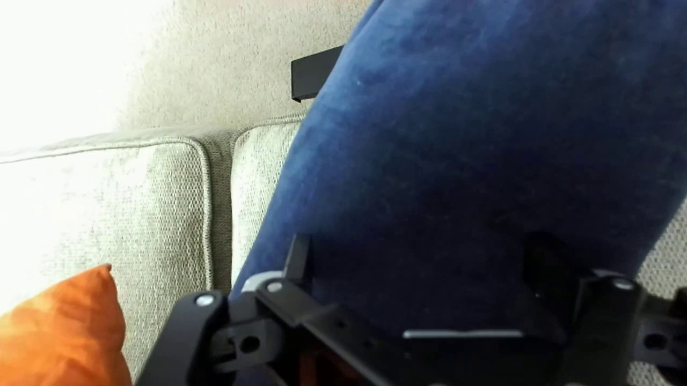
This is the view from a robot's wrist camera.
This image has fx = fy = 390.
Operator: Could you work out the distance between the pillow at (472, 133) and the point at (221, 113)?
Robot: ~36.7 inches
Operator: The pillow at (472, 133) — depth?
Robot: ~5.6 inches
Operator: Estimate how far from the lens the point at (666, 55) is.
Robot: ~4.8 inches
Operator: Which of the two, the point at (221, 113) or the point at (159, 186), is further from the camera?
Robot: the point at (221, 113)
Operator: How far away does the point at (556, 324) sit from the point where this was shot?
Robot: ~5.8 inches
